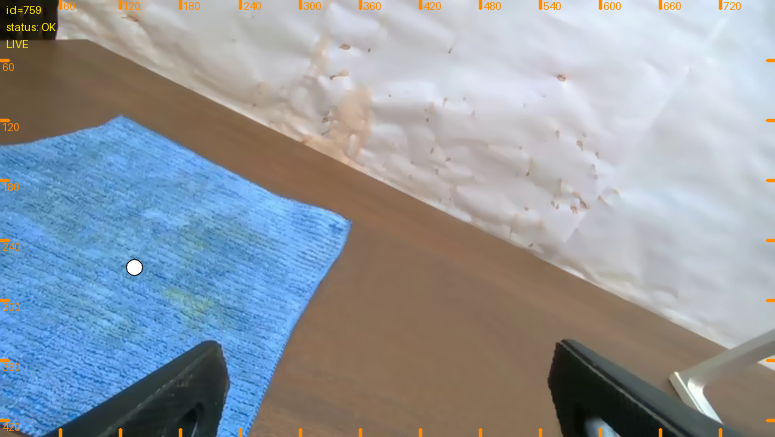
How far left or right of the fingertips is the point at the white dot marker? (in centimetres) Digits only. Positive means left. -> +19.8
